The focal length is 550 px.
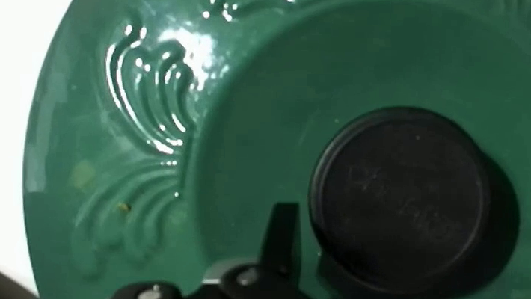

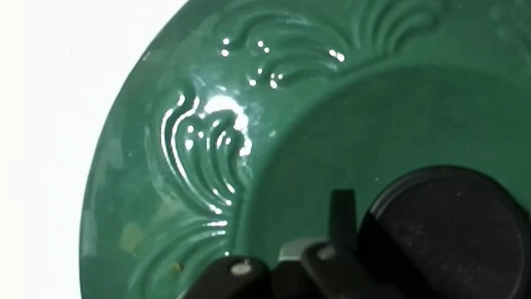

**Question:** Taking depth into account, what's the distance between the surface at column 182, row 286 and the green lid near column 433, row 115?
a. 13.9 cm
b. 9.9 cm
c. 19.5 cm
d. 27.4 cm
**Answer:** b

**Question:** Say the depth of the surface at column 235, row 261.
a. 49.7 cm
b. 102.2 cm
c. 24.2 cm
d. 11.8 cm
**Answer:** d

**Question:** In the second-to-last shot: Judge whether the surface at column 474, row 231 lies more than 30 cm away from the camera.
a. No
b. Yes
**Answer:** a

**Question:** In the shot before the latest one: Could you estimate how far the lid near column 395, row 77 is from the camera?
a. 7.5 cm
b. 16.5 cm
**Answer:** b

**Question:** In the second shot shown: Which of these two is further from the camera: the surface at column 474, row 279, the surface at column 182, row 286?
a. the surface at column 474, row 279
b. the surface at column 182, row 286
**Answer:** b

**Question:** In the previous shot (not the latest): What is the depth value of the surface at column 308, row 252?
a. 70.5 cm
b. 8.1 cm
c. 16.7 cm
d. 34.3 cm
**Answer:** c

